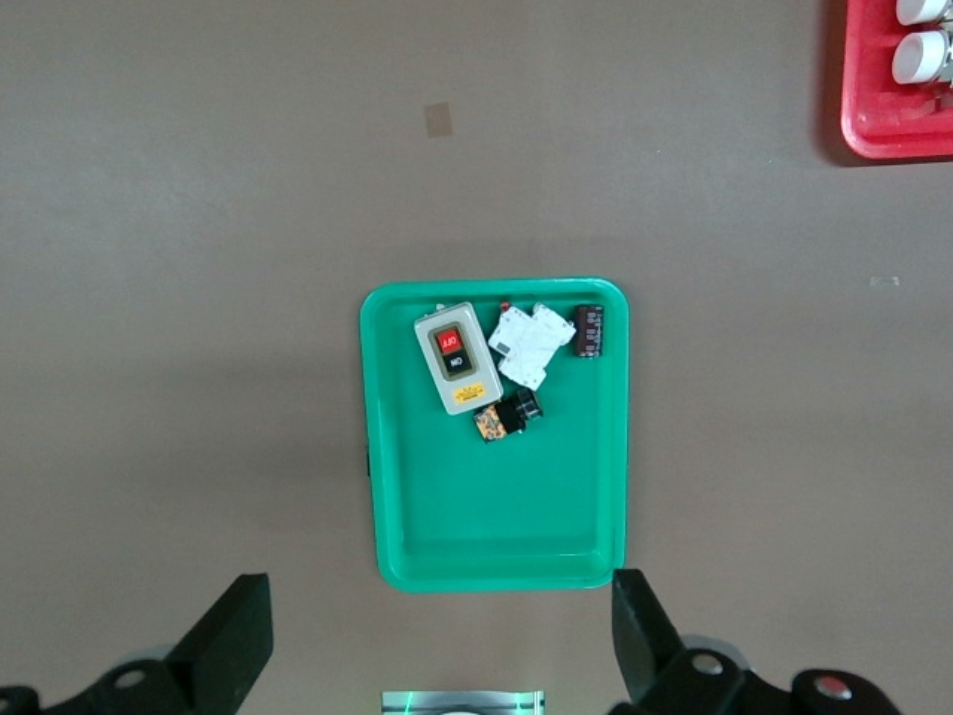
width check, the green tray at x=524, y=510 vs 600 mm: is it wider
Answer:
no
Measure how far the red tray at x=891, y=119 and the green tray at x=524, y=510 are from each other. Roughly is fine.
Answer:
roughly 524 mm
